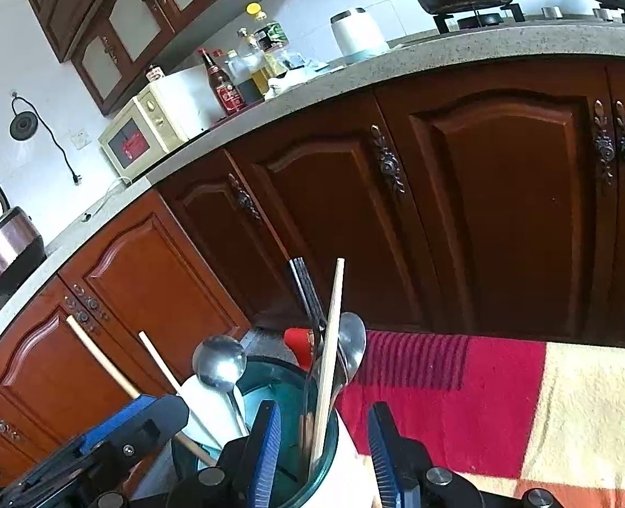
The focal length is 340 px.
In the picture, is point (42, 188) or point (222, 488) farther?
point (42, 188)

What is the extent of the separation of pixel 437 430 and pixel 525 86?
1.641ft

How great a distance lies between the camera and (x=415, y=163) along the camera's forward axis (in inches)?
23.67

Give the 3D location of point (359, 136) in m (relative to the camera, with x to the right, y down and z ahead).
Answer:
(0.087, -0.229, 0.623)

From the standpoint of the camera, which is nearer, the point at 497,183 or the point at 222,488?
the point at 222,488

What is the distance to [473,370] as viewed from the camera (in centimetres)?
24.6

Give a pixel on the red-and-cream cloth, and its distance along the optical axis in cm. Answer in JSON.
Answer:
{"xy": [563, 414], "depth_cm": 18.5}

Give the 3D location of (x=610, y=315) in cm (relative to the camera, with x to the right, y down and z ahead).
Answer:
(64.1, 8.8, 51.8)

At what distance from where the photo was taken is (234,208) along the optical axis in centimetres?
92.2

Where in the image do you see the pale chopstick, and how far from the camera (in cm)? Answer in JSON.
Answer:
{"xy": [330, 343], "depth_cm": 15.0}

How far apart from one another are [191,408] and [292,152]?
0.61m

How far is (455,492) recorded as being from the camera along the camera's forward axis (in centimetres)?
6.0

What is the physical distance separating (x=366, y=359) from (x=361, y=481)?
12.6 cm

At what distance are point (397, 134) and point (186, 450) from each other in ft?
1.89

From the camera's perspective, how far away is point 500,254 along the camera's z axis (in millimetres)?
616

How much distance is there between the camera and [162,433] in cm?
13.1

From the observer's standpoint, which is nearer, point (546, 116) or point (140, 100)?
point (546, 116)

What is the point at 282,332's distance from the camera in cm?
132.8

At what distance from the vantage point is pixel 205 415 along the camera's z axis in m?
0.22
